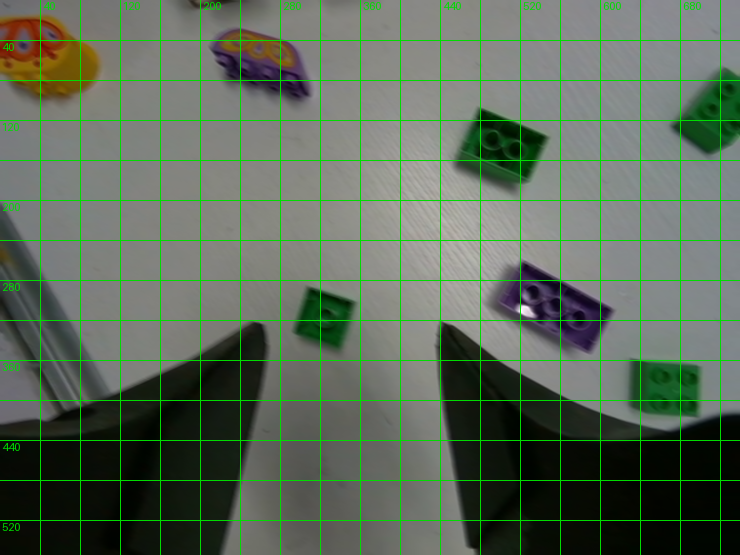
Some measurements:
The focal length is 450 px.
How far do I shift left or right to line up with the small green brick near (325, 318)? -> Left by 2.3 centimetres
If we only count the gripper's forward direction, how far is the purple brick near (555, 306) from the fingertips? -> Around 8.8 centimetres
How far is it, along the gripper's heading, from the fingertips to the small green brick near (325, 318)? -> Around 8.7 centimetres
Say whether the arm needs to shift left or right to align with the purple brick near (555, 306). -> Right
